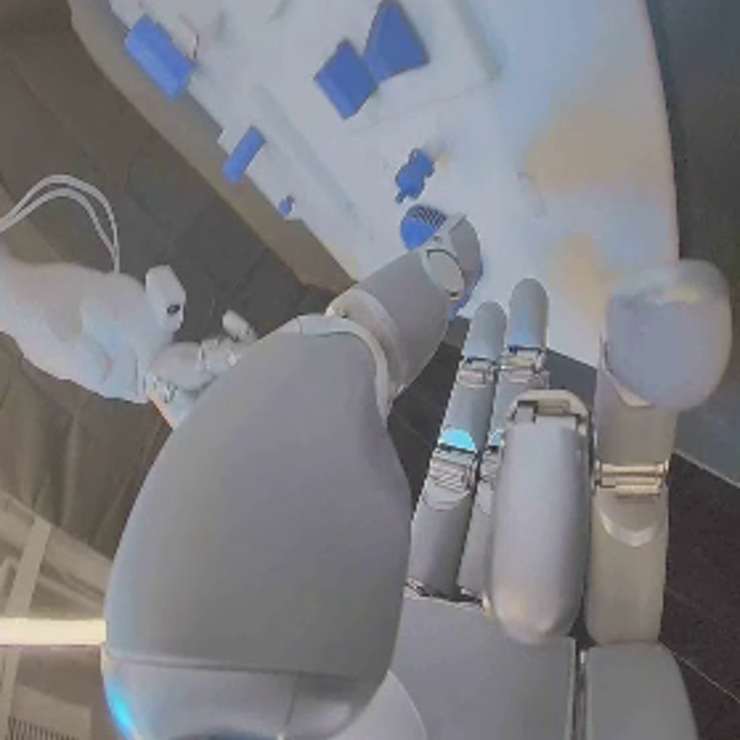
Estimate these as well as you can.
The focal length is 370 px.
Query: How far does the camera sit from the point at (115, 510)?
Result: ~108.2 cm
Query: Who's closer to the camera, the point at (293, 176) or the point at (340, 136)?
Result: The point at (340, 136)
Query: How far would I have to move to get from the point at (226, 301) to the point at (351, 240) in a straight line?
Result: ~109.5 cm
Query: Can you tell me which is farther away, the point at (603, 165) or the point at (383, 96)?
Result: The point at (383, 96)
